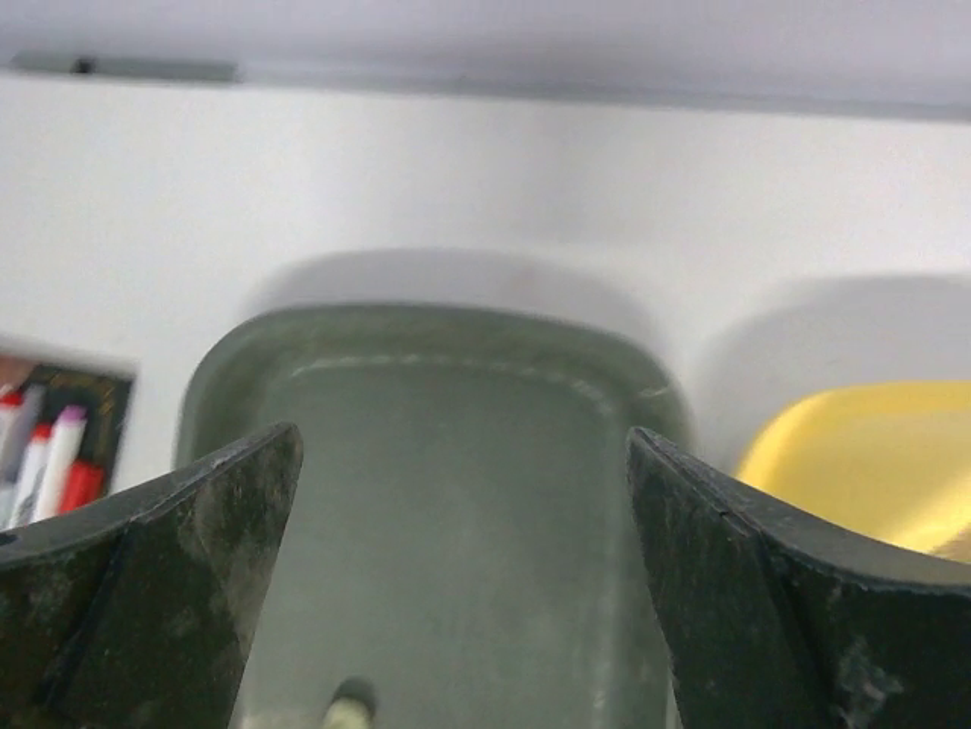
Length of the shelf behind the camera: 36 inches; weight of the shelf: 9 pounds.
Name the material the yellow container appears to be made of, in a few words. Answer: Smooth plastic, it seems.
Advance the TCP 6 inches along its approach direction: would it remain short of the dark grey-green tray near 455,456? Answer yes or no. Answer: no
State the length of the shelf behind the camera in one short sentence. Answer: The shelf behind the camera is 36 inches long.
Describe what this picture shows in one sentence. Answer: Two dark gripper fingers reach over a grey-green tray on a white surface, with a yellow container to the right and a box of markers to the left.
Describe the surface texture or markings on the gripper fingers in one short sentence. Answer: They are dark and scuffed, with pale smudges and worn patches.
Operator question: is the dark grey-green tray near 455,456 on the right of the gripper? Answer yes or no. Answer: no
